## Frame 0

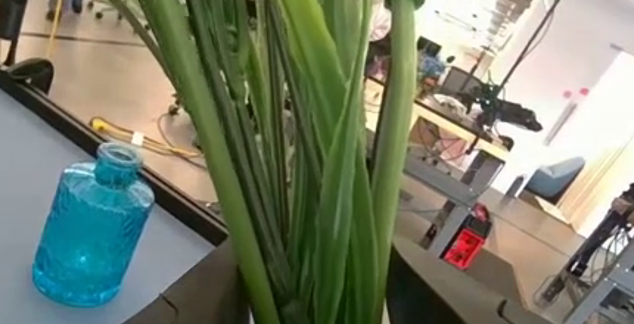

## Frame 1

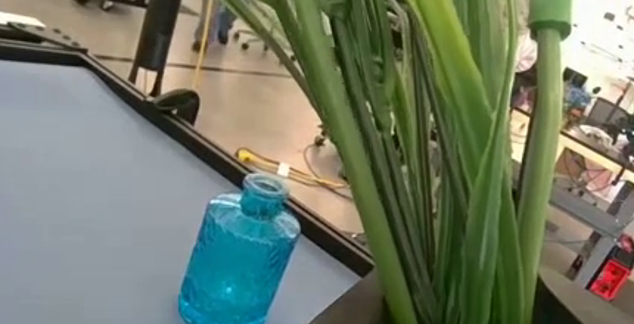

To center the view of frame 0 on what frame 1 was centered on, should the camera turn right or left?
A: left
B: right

A

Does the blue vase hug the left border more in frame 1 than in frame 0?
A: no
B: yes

A

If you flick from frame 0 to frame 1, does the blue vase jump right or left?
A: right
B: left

A

